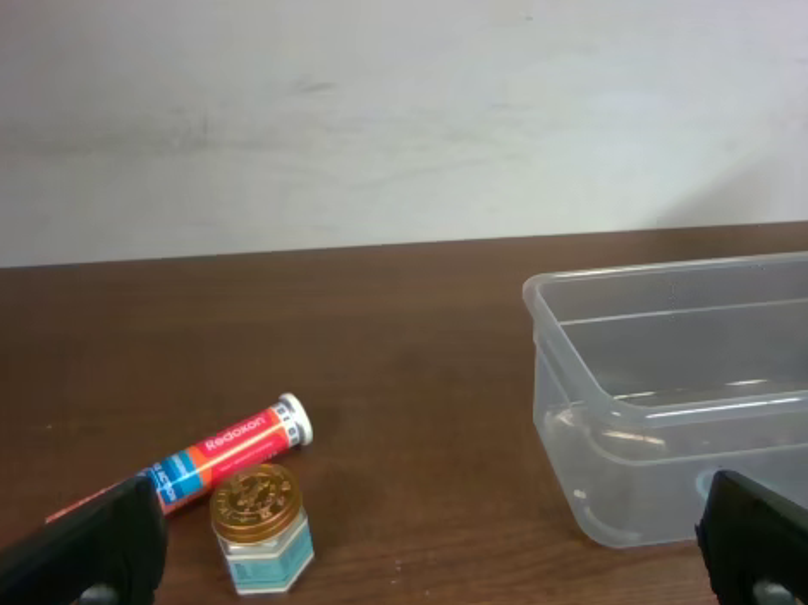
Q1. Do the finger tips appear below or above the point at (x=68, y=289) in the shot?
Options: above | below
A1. below

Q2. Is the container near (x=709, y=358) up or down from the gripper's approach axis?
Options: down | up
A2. down

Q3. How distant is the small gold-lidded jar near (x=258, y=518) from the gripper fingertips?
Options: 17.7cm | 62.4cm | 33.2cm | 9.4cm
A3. 17.7cm

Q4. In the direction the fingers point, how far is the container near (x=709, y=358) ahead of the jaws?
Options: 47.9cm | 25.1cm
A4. 25.1cm

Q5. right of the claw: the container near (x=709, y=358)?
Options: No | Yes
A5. Yes

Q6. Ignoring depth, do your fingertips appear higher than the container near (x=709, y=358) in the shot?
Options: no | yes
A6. no

